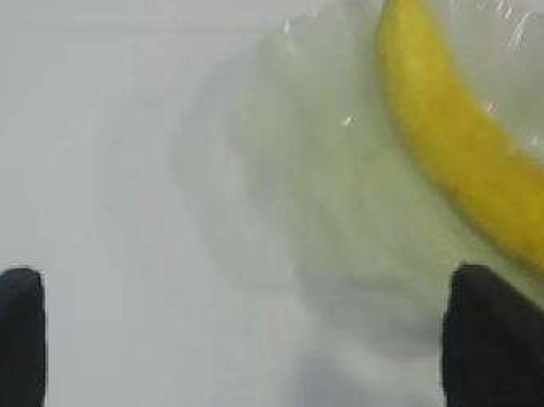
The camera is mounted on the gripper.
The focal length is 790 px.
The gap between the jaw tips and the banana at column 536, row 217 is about 26 cm.
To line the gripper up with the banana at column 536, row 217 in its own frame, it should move 13 cm to the right and 9 cm down.
